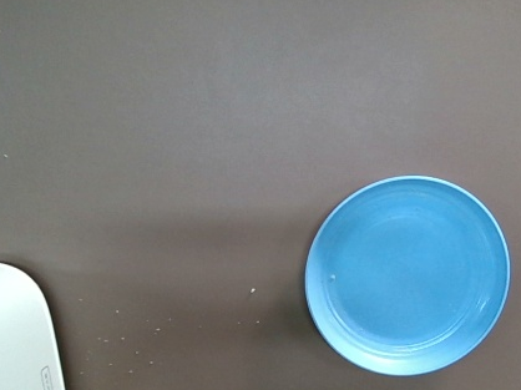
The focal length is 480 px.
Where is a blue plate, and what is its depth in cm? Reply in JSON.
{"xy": [409, 267], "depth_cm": 48.1}
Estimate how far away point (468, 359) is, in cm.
51.2
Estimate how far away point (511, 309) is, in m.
0.503
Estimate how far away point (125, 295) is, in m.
0.474
